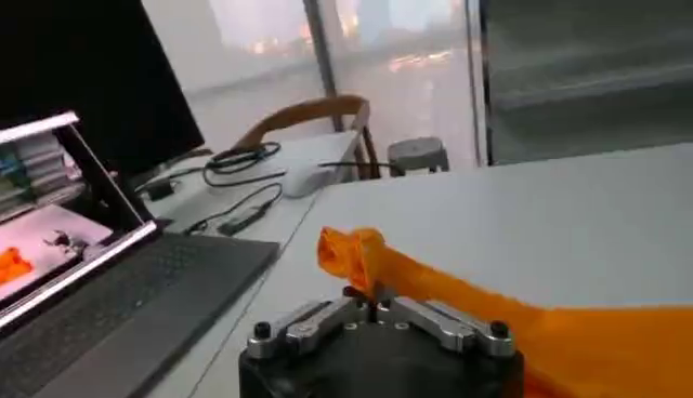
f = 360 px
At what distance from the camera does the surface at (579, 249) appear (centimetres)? ~36.2 centimetres
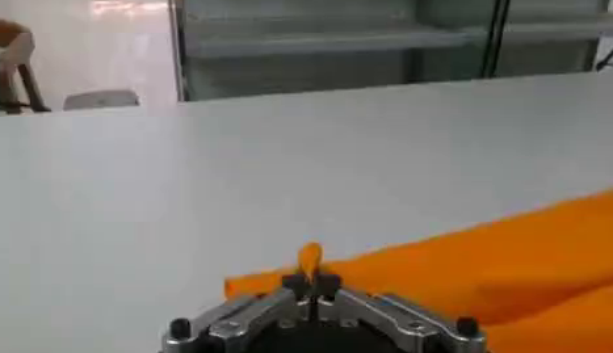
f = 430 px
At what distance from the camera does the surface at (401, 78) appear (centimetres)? ~181.1 centimetres
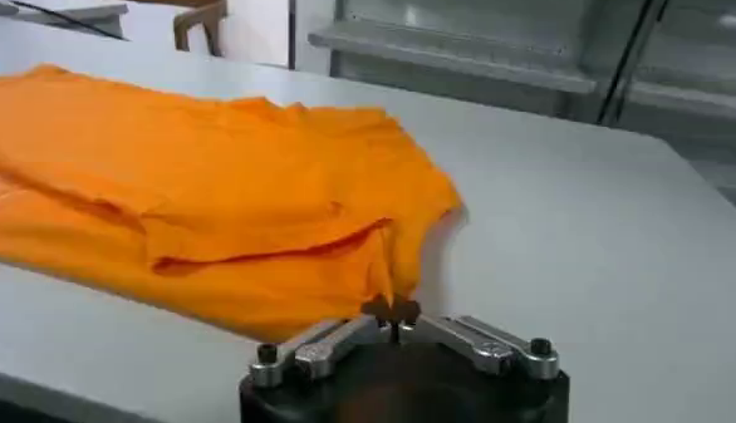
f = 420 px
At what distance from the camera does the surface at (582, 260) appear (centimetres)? ~32.7 centimetres
